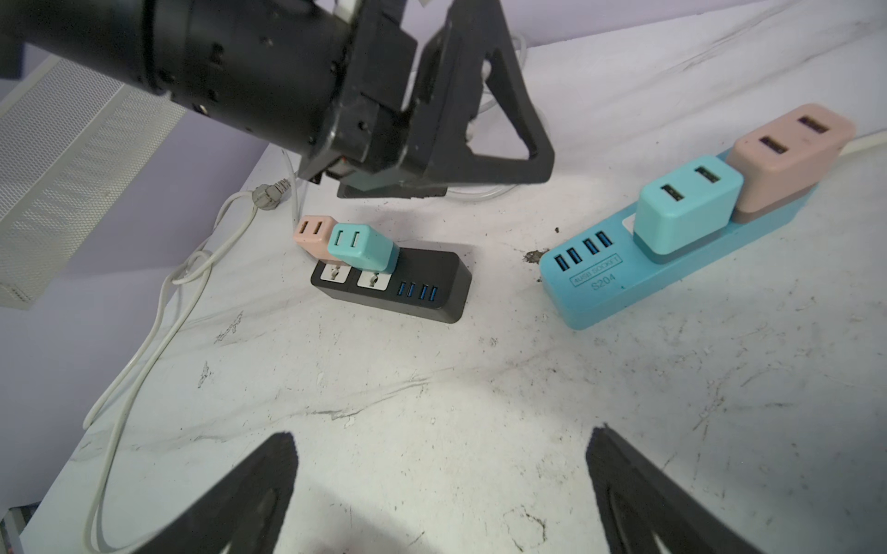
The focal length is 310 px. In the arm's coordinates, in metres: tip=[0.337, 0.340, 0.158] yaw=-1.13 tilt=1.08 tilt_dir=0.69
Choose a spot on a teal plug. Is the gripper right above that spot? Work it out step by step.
Teal plug: at (361, 246)
Where the gripper would land: (523, 461)
Offset right in the picture: about -0.088 m
Offset up in the picture: about 0.134 m
Picture right, in the arm's axes = (cos(yaw), sin(yaw)) = (cos(-1.13), sin(-1.13)) = (0.427, -0.904)
Picture up, in the arm's axes = (-sin(yaw), cos(yaw)) = (0.904, 0.427)
Move = offset right * picture right + offset up * picture up = -0.088 * (0.427, -0.904) + 0.134 * (0.904, 0.427) = (0.084, 0.137) m
New position = tip + move = (0.337, 0.340) + (0.084, 0.137) = (0.421, 0.477) m
Length of the move = sqrt(0.084^2 + 0.137^2) = 0.161 m
Lined up (within 0.02 m)? 0.161 >= 0.02, so no
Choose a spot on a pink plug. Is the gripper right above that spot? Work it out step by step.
Pink plug: at (311, 229)
Where the gripper would land: (523, 461)
Offset right in the picture: about -0.146 m
Offset up in the picture: about 0.167 m
Picture right, in the arm's axes = (cos(yaw), sin(yaw)) = (cos(-1.13), sin(-1.13)) = (0.427, -0.904)
Picture up, in the arm's axes = (-sin(yaw), cos(yaw)) = (0.904, 0.427)
Move = offset right * picture right + offset up * picture up = -0.146 * (0.427, -0.904) + 0.167 * (0.904, 0.427) = (0.089, 0.203) m
New position = tip + move = (0.337, 0.340) + (0.089, 0.203) = (0.426, 0.543) m
Length of the move = sqrt(0.089^2 + 0.203^2) = 0.222 m
Lined up (within 0.02 m)? 0.222 >= 0.02, so no
